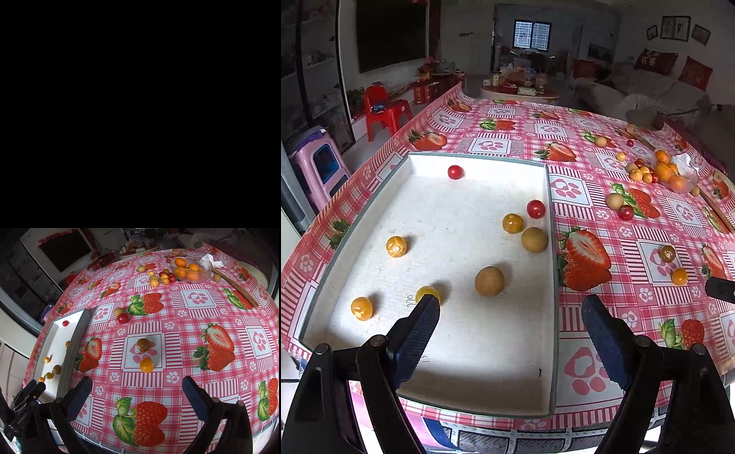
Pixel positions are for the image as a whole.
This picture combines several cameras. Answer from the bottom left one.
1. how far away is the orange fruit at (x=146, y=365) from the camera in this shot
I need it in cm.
15.4 centimeters
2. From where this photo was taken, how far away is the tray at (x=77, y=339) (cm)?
23.7 centimeters
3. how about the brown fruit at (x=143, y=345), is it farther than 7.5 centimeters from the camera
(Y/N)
Y
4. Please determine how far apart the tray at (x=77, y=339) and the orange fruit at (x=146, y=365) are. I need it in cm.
18.8 centimeters
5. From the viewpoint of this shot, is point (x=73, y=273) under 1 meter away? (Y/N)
N
